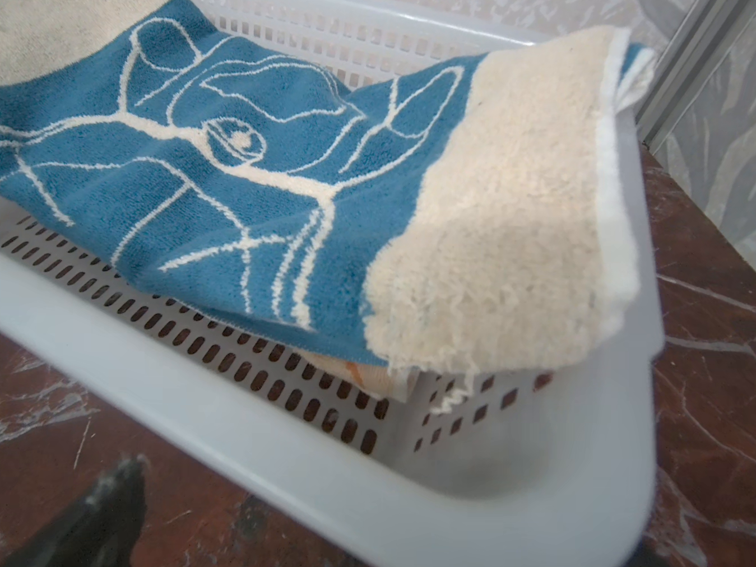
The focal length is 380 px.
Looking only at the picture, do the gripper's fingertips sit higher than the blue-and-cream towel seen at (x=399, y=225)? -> No
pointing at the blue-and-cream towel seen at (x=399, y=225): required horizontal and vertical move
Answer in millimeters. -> Right by 22 mm and up by 46 mm
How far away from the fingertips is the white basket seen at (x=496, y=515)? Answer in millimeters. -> 44 mm
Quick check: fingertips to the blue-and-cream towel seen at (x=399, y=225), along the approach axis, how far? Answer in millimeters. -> 41 mm
